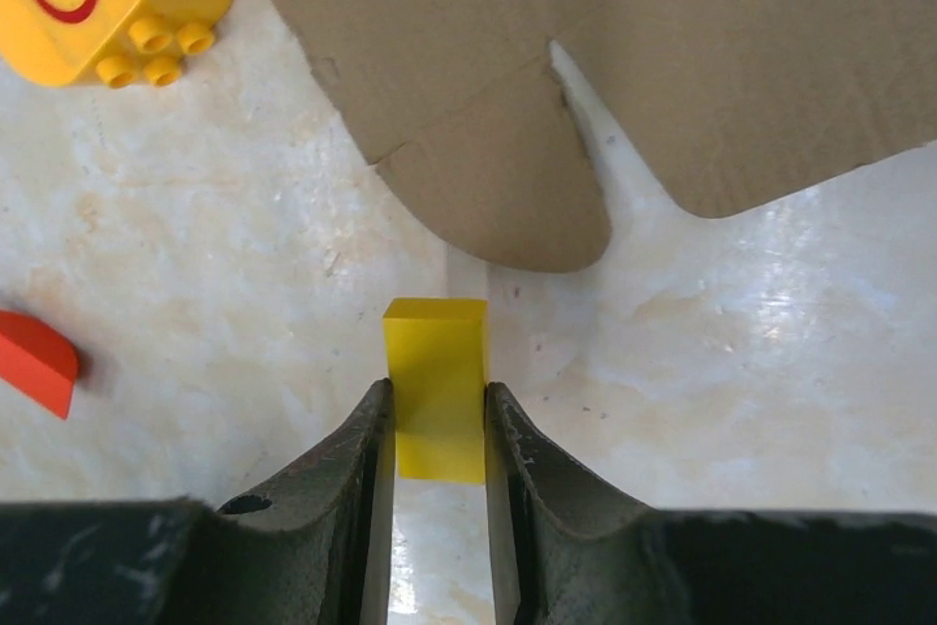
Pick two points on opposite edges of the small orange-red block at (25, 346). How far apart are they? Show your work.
Real size ≈ 2.7 cm
Opposite edges: (4, 378), (42, 322)
Size in the image = sqrt((42 - 4)^2 + (378 - 322)^2) = 68 px
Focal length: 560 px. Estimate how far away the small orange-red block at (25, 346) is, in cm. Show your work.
Depth = focal length * real size / size in the image = 560 * 2.7 / 68 = 22.2 cm
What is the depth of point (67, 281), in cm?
22.1
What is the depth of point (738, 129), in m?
0.134
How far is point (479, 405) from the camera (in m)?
0.142
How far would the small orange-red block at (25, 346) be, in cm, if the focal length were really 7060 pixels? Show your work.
Depth = focal length * real size / size in the image = 7060 * 2.7 / 68 = 280.3 cm
